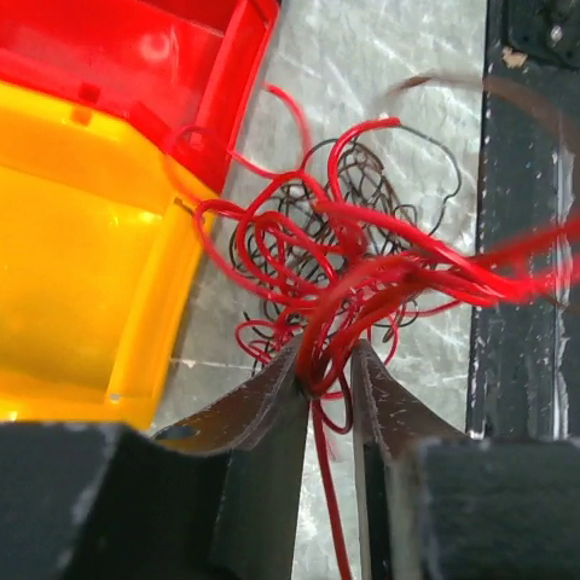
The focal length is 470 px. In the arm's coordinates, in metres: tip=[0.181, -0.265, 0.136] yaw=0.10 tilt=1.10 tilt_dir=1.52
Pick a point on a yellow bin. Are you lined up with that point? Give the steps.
Yellow bin: at (83, 250)
Going straight down, the gripper lands at: (277, 365)
Gap right in the image ≈ -0.104 m
Gap up in the image ≈ 0.056 m
Image right, in the arm's axes = (cos(yaw), sin(yaw)) = (cos(0.10), sin(0.10)) = (0.995, 0.100)
Image up, in the arm's axes = (-sin(yaw), cos(yaw)) = (-0.100, 0.995)
Move = gap right × image right + gap up × image up = -0.104 × (0.995, 0.100) + 0.056 × (-0.100, 0.995) = (-0.109, 0.045) m
Target = tip + move = (0.181, -0.265) + (-0.109, 0.045) = (0.072, -0.220) m
Length of the move = √((-0.109)² + 0.045²) = 0.118 m
Lined up (within 0.02 m)? 0.118 ≥ 0.02, so no
